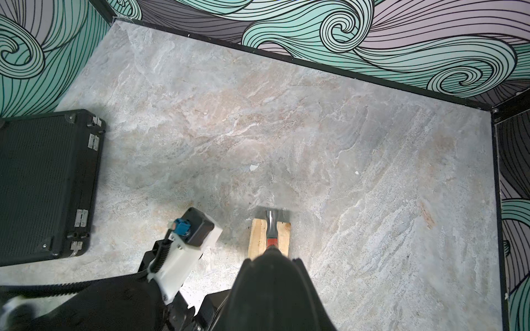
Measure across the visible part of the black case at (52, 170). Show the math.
Real span ~ 29.5 cm
Edges: (52, 112), (52, 258)
Apparent span = 258 - 112 = 146 px
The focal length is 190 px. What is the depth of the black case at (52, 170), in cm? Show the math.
Distance = focal length * real span / apparent span = 190 * 29.5 / 146 = 38.4 cm
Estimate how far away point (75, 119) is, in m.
0.414
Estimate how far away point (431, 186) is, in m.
0.442
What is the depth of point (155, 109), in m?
0.497
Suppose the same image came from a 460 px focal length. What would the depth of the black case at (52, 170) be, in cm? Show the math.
Distance = focal length * real span / apparent span = 460 * 29.5 / 146 = 92.9 cm
